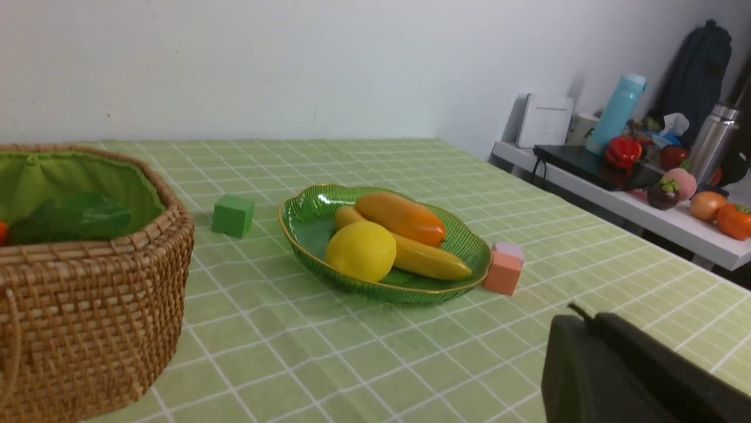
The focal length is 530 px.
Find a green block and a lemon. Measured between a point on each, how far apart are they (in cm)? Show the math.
Green block: pixel (233, 207), depth ≈ 58.2 cm
Lemon: pixel (361, 250), depth ≈ 52.5 cm
Difference across the image ≈ 14.9 cm
Depth difference = 58.2 - 52.5 = 5.7 cm
Straight-line distance = sqrt(difference across the image^2 + depth difference^2) = sqrt(14.9^2 + 5.7^2) = 16.0 cm
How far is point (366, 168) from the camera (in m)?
0.940
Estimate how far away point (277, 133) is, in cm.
94.5
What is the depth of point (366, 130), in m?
1.089
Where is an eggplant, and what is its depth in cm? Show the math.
Position in the image: (663, 194)
Edges: (663, 180), (663, 210)
Size in pixels = 210 - 180 = 30 px
Real size ≈ 6.7 cm
Depth = focal length * real size / size in pixels = 530 * 6.7 / 30 = 118.4 cm
